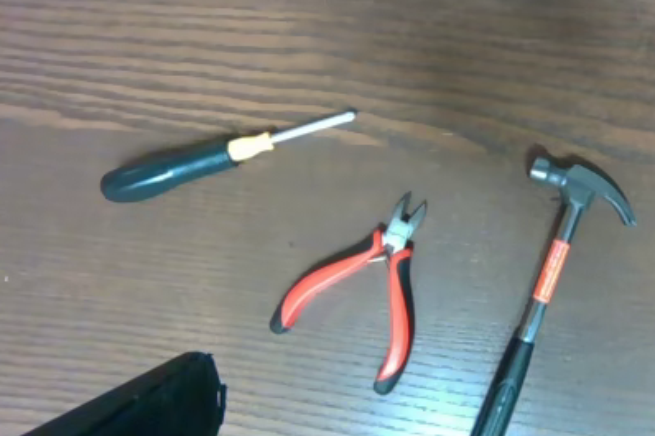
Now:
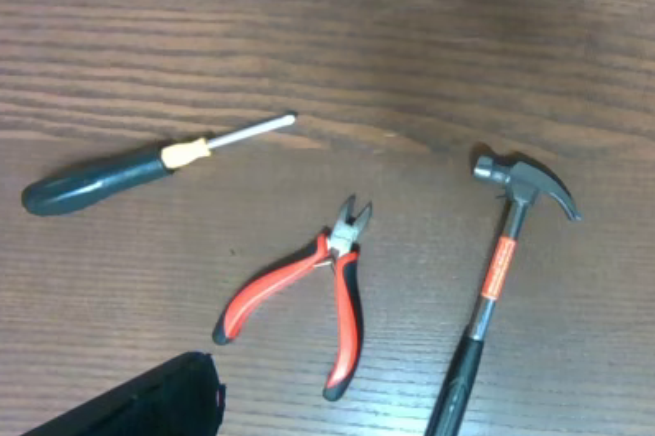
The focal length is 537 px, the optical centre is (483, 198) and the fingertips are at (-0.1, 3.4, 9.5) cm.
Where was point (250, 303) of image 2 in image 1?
[307, 294]
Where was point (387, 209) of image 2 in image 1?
[442, 208]
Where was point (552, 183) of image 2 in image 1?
[608, 187]
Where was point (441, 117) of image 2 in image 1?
[498, 118]
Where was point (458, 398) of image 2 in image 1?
[506, 400]
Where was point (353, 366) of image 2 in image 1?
[403, 361]
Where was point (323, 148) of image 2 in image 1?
[381, 146]
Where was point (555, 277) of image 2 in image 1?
[608, 282]
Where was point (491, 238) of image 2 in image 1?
[545, 240]
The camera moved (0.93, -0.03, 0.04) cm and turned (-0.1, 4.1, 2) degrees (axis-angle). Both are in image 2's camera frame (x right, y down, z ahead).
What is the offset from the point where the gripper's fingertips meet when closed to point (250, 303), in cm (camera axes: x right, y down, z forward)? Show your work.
Match in image 1: (307, 294)
Lens distortion: small
Without the rotation = (307, 294) rotated by (0.1, -4.1, -2) degrees = (267, 302)
Parallax in x = 267 - 250 = 17 px
Pixels from centre = 267 - 483 = -216 px
Depth = (focal length * move right - pixels from centre * move ahead) / parallax = (537 * 0.93 - (-216) * 0.04) / 17 = (499.41 - (-8.64)) / 17 = 508.05 / 17 = 29.9 cm
Right of the camera = (x - centre x) * depth / focal length = (250 - 483) * 29.9 / 537 = -13.0 cm
Down from the camera = (y - centre y) * depth / focal length = (303 - 198) * 29.9 / 537 = 5.8 cm
From the fingertips = (right, down, depth) - fingertips = (-13.0, 5.8, 29.9) - (-0.1, 3.4, 9.5) = (-12.9, 2.4, 20.4) cm
If I closed now, would that point be between the fingertips? no
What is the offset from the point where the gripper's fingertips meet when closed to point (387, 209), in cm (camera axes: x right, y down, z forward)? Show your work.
Match in image 1: (442, 208)
Lens distortion: small
Without the rotation = (442, 208) rotated by (0.1, -4.1, -2) degrees = (403, 209)
Parallax in x = 403 - 387 = 16 px
Pixels from centre = 403 - 483 = -80 px
Depth = (focal length * move right - pixels from centre * move ahead) / parallax = (537 * 0.93 - (-80) * 0.04) / 16 = (499.41 - (-3.2)) / 16 = 502.61 / 16 = 31.4 cm
Right of the camera = (x - centre x) * depth / focal length = (387 - 483) * 31.4 / 537 = -5.6 cm
Down from the camera = (y - centre y) * depth / focal length = (209 - 198) * 31.4 / 537 = 0.6 cm
From the fingertips = (right, down, depth) - fingertips = (-5.6, 0.6, 31.4) - (-0.1, 3.4, 9.5) = (-5.5, -2.8, 21.9) cm
If I closed now, would that point be between the fingertips? no
